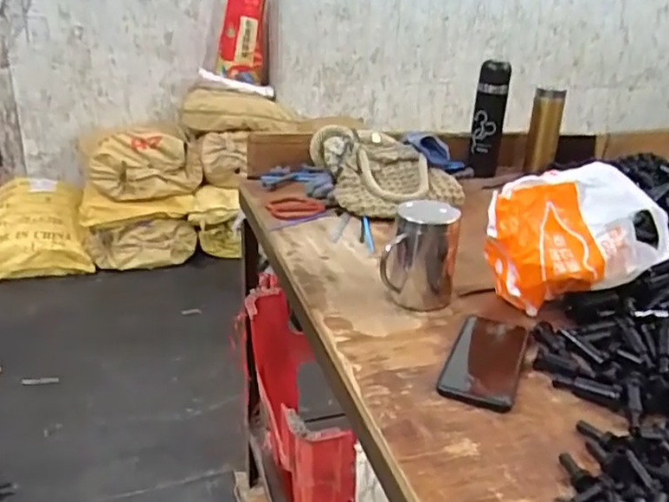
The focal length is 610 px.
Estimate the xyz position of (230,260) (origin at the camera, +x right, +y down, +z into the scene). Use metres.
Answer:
(-0.396, 0.035, 2.372)

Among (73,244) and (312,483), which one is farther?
(73,244)

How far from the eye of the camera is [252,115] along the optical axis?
2212 millimetres

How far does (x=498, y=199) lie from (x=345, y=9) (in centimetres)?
208.1

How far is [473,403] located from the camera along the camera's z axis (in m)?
0.584

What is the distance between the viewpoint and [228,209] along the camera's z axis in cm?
228.5

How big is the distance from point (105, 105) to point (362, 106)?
1.069 m

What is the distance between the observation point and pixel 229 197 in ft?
7.513

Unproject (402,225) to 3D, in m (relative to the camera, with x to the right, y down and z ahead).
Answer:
(0.079, -0.030, 0.711)

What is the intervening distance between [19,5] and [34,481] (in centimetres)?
164.9

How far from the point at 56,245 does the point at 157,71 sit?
809mm

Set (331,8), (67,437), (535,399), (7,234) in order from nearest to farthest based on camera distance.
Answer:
(535,399) → (67,437) → (7,234) → (331,8)

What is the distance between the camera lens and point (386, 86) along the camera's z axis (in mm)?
2618

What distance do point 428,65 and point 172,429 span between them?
1.779 meters

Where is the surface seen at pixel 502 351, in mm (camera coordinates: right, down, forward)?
(210, 126, 757)

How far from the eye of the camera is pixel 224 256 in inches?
92.94

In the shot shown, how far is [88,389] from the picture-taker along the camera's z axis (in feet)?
5.584

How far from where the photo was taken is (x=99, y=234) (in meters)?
2.239

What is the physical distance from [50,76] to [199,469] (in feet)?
5.343

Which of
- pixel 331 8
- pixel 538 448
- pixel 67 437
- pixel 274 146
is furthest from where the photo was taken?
pixel 331 8

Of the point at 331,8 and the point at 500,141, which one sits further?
the point at 331,8

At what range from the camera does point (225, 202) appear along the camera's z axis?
7.499ft

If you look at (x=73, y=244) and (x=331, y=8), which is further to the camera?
(x=331, y=8)
